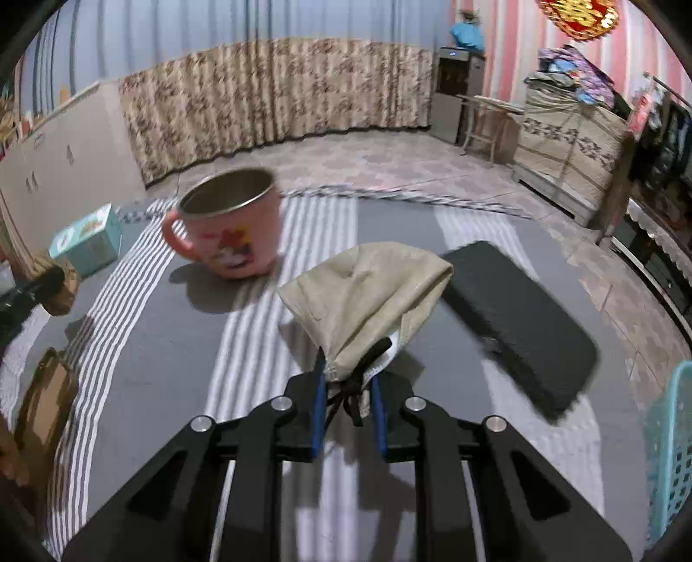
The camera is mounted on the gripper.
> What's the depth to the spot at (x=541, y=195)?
About 1.54m.
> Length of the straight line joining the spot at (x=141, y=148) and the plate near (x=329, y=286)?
Plate not found.
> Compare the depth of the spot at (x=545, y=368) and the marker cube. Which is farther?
No marker cube in this image.
